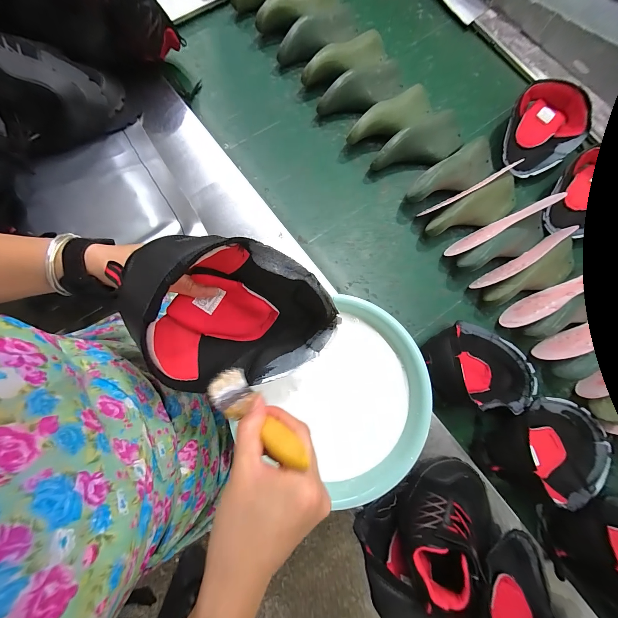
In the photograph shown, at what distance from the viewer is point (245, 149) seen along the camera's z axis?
66.3 cm

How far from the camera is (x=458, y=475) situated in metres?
0.483

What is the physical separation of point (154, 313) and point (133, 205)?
1.557ft

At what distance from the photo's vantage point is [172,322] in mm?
296

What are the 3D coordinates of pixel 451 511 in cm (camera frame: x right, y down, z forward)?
(23.1, 32.9, 44.5)

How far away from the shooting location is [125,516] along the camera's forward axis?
0.193 meters

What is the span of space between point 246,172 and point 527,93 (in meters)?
0.697

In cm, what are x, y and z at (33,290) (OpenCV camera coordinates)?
(-28.7, -2.0, 28.7)

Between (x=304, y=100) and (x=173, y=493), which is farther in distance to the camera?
(x=304, y=100)

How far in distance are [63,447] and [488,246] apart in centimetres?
68.7

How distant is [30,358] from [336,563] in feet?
4.453

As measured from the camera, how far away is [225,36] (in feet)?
2.330

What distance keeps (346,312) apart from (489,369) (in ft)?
1.117

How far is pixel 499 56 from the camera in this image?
749 millimetres

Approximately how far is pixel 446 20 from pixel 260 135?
2.128 feet

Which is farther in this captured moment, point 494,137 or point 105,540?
point 494,137

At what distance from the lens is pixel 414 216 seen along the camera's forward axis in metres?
0.640

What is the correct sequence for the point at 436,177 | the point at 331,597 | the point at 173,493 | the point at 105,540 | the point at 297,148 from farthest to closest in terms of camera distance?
the point at 331,597 > the point at 297,148 > the point at 436,177 > the point at 173,493 > the point at 105,540

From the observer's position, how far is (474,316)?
60.9 cm

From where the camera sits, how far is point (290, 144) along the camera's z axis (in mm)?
679

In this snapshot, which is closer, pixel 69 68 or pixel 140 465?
pixel 140 465

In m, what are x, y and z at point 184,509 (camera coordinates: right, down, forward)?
(-0.161, 0.260, 0.356)

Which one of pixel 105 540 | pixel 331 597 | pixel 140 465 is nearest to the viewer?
pixel 105 540
